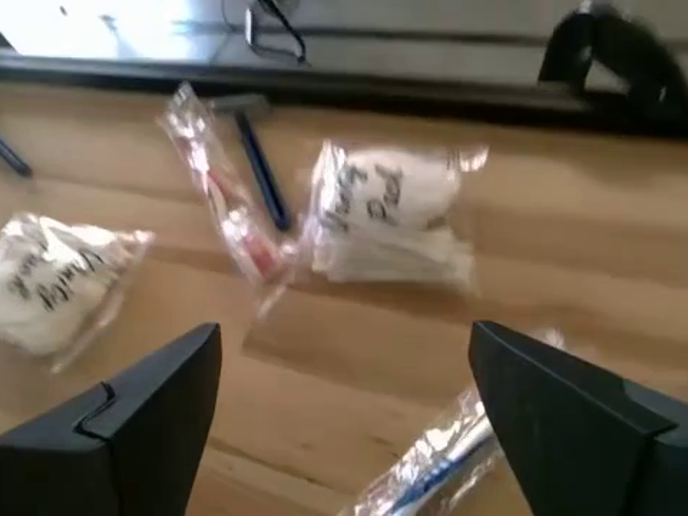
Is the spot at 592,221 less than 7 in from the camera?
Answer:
no
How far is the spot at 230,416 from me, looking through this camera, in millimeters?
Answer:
222 mm
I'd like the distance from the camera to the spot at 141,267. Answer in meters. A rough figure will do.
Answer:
0.27 m
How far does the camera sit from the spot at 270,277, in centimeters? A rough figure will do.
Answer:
26 cm
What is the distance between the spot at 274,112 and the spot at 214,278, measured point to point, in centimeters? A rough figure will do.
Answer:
14 cm
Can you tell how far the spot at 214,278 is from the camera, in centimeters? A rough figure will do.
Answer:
26 cm
